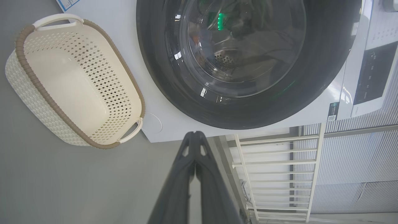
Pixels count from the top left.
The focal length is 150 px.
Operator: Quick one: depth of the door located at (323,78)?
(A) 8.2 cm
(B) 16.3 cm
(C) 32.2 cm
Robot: (C)
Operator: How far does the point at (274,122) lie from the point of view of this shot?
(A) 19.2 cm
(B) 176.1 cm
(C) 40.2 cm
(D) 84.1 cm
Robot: (C)
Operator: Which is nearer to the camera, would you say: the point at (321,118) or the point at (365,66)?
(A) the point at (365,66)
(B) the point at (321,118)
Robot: (A)
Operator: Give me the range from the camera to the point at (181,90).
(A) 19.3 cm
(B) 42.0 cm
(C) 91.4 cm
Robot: (B)
